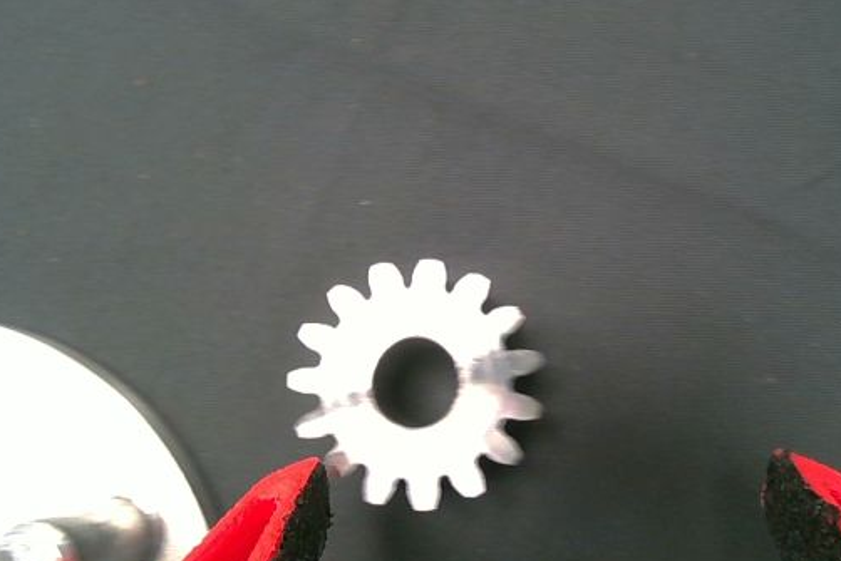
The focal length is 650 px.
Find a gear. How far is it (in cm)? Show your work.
Pixel: (402, 312)
Endpoints: (329, 299), (501, 463)
Size in pixels = √((501 − 329)² + (463 − 299)²) = 238 px
Physical size ≈ 3.9 cm
Distance = focal length × physical size ÷ size in pixels = 650 × 3.9 ÷ 238 = 10.7 cm
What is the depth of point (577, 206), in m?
0.133
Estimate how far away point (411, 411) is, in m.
0.130
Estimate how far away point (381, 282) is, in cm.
10.8
